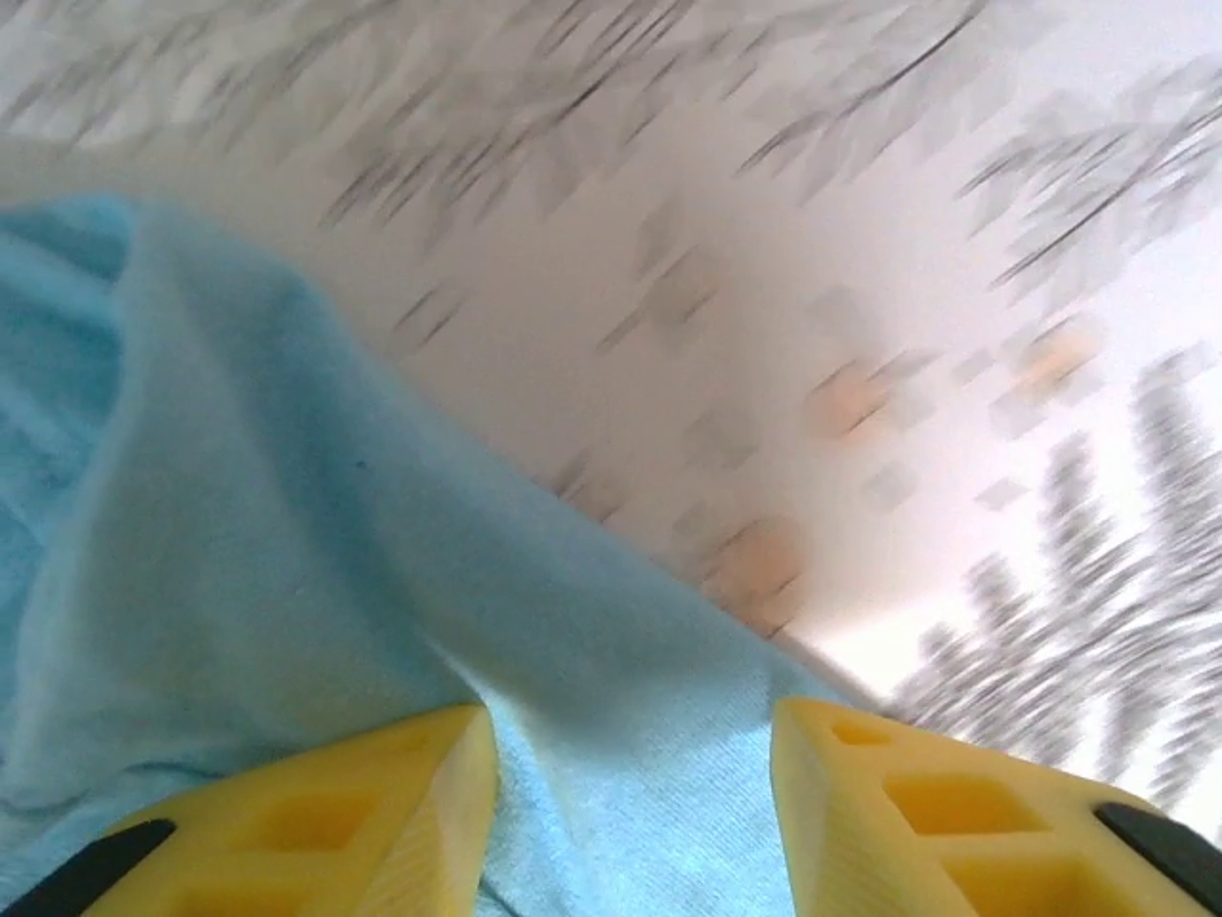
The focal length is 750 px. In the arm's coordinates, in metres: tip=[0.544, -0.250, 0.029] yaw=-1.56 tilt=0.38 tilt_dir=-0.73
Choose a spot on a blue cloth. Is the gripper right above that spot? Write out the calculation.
Blue cloth: pixel (264, 562)
Spot straight below the gripper: (631, 730)
Offset right in the picture ≈ -0.041 m
Offset up in the picture ≈ 0.025 m
Picture right, in the arm's axes = (cos(yaw), sin(yaw)) = (cos(-1.56), sin(-1.56)) = (0.011, -1.000)
Picture up, in the arm's axes = (-sin(yaw), cos(yaw)) = (1.000, 0.011)
Move = offset right · picture right + offset up · picture up = -0.041 · (0.011, -1.000) + 0.025 · (1.000, 0.011) = (0.025, 0.041) m
Target = tip + move = (0.544, -0.250) + (0.025, 0.041) = (0.569, -0.209) m
Length of the move = √(0.025² + 0.041²) = 0.048 m
Lined up (within 0.02 m)? 0.048 ≥ 0.02, so no
